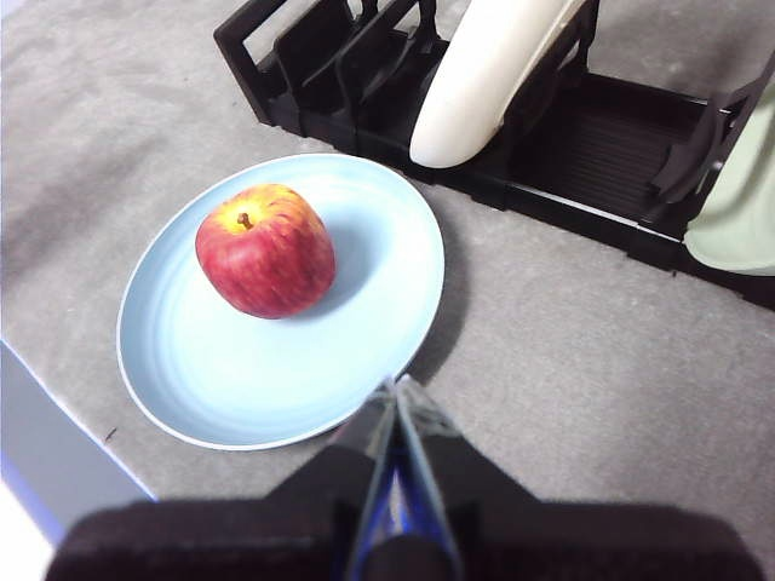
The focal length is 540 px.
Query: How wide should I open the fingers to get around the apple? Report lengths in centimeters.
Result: about 6.7 centimeters
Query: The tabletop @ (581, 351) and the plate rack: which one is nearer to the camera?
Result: the tabletop
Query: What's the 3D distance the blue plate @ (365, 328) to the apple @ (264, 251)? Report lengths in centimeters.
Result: about 7.3 centimeters
